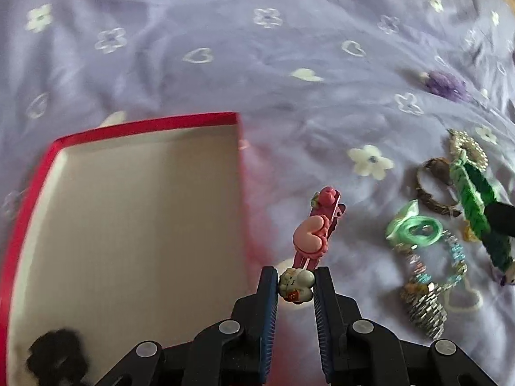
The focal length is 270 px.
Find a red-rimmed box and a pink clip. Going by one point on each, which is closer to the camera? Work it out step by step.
Red-rimmed box: at (128, 245), depth: about 18.3 cm
Pink clip: at (310, 237), depth: about 12.6 cm
Compare the depths: 12.6 < 18.3
Closer to the camera: pink clip
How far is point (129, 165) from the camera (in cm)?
22.7
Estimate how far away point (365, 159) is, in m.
0.26
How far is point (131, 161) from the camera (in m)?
0.23
